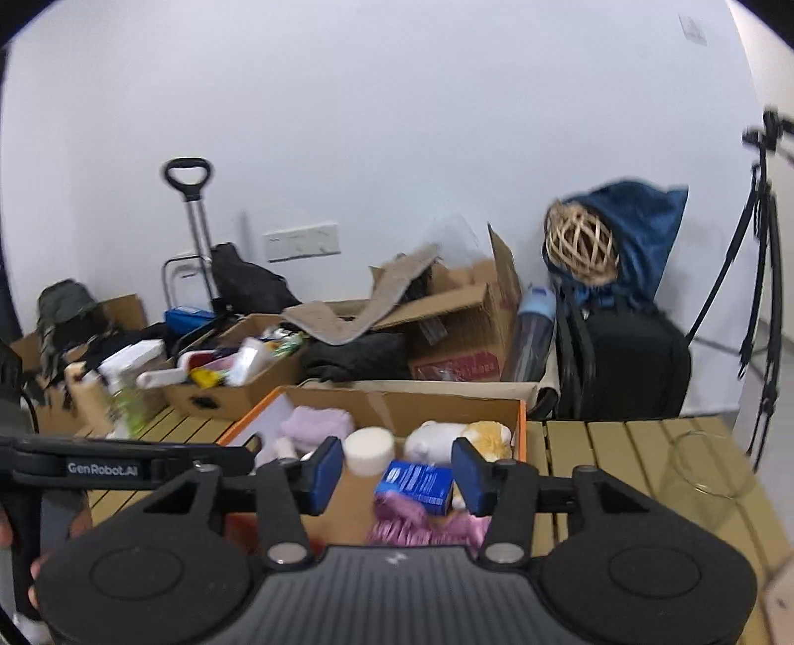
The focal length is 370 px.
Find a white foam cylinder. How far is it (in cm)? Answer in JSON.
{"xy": [370, 449], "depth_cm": 41.6}
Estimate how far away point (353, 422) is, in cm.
47.4
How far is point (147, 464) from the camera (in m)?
0.135
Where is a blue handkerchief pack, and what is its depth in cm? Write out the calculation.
Pixel: (417, 483)
Edges: (379, 483), (452, 492)
Size in pixels = √((452 − 379)² + (492 − 483)²) = 74 px
Actual size ≈ 7.5 cm
Distance = focal length × actual size ÷ size in pixels = 370 × 7.5 ÷ 74 = 37.5 cm
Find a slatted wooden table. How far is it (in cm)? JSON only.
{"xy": [611, 447], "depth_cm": 39.8}
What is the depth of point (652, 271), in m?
0.660
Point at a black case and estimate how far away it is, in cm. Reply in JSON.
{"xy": [626, 362], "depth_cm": 59.5}
